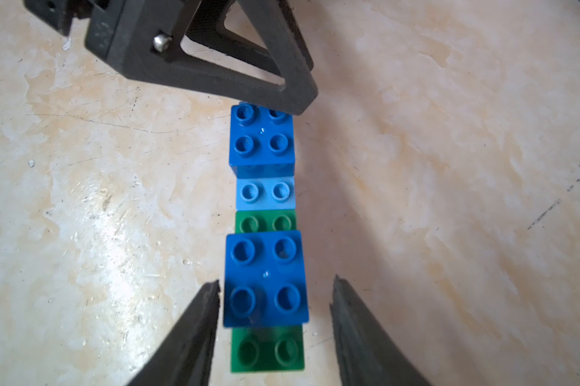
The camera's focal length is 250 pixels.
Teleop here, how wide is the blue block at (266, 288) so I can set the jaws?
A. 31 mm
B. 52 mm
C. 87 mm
A
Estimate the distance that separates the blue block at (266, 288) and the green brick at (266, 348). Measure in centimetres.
2.3 cm.
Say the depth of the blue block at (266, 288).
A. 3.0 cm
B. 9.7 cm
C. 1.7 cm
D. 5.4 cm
B
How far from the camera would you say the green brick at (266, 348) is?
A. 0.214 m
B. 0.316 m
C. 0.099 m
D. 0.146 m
C
